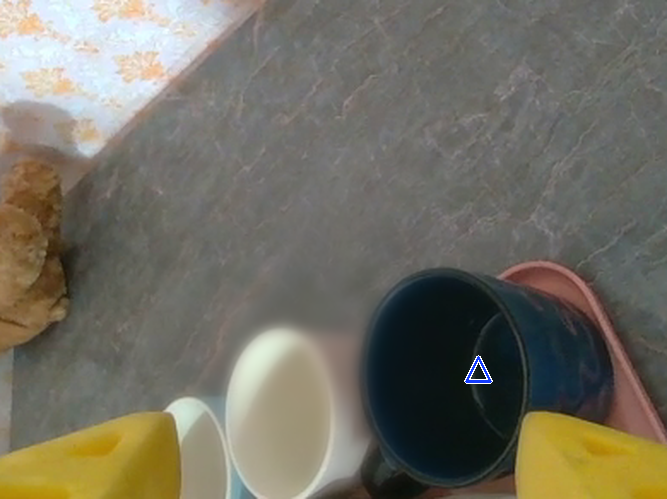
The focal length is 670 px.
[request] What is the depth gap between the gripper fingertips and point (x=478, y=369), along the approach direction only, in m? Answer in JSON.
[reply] {"value_m": 0.204}
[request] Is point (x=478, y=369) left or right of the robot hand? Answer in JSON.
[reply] {"value": "right"}
